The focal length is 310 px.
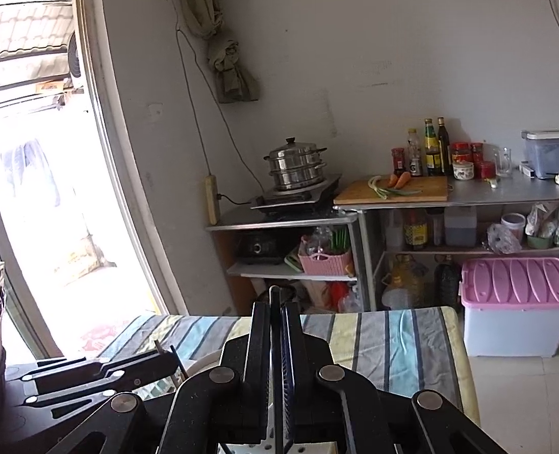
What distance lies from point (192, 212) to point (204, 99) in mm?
582

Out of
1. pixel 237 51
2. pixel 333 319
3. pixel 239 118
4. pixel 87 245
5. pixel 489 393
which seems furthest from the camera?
pixel 87 245

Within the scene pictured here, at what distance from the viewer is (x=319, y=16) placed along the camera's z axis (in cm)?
132.7

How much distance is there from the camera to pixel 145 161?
3.985 ft

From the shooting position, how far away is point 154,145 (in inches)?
49.08

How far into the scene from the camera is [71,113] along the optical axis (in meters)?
2.517

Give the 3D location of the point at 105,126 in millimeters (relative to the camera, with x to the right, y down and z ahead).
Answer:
(-729, -426, 1129)

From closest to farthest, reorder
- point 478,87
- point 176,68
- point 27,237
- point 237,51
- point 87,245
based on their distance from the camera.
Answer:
1. point 478,87
2. point 176,68
3. point 237,51
4. point 27,237
5. point 87,245

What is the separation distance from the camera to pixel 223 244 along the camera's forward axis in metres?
1.578

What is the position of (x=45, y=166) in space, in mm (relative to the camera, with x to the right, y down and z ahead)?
(-2014, -535, 2122)

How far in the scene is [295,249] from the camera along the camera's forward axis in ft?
4.781

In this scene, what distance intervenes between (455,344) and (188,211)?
1232mm

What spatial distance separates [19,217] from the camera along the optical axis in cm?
194.4

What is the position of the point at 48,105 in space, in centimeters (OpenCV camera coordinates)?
(-237.0, -126.8, 241.1)

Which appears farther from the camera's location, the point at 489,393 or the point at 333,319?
the point at 489,393

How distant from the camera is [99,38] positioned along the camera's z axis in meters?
1.019

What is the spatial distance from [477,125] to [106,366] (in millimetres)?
1525

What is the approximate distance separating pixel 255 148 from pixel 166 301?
0.974 meters

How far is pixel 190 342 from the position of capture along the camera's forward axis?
0.595m

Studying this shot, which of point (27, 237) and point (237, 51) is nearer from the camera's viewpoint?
point (237, 51)

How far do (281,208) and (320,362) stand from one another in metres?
1.227

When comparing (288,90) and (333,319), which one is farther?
(288,90)

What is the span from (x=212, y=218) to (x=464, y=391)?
4.303 feet
